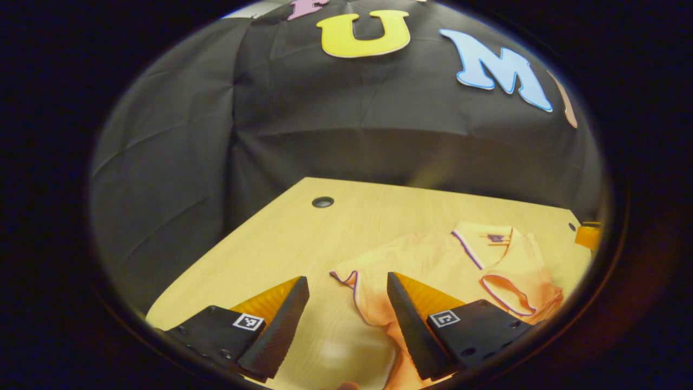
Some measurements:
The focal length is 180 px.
Operator: camera to the spot at pixel (404, 219) distance pls
Roughly is fine.
Robot: approx. 33cm
Operator: camera to the spot at pixel (288, 156) distance pls
Roughly is fine.
Robot: approx. 63cm
Operator: camera to the spot at pixel (377, 72) distance pls
Roughly is fine.
Robot: approx. 36cm
Operator: camera to the spot at pixel (313, 218) distance pls
Roughly is fine.
Robot: approx. 36cm
Operator: camera to the spot at pixel (435, 218) distance pls
Roughly is fine.
Robot: approx. 32cm
Operator: camera to the spot at pixel (392, 102) distance pls
Roughly is fine.
Robot: approx. 40cm
